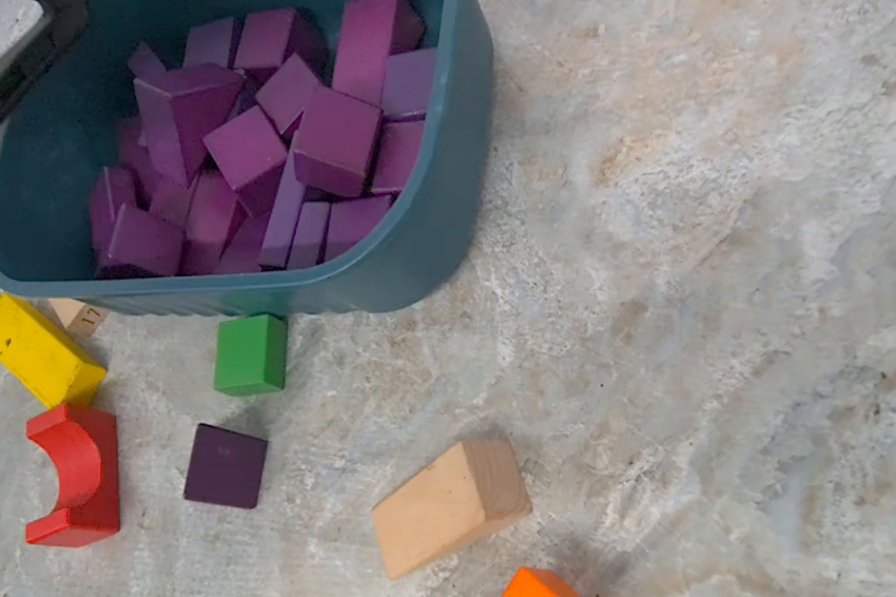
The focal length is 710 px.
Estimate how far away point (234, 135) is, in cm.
33.5
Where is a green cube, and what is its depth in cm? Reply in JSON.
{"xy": [246, 340], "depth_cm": 33.8}
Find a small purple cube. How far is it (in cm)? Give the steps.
Pixel: (337, 129)
Opposite edges: (297, 130), (372, 155)
Apparent size = sqrt((372 - 297)^2 + (155 - 130)^2) = 79 px
Real size: about 3.3 cm
Distance from the camera = focal length * real size / apparent size = 710 * 3.3 / 79 = 29.7 cm
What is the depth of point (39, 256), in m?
0.353
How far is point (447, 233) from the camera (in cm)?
28.5
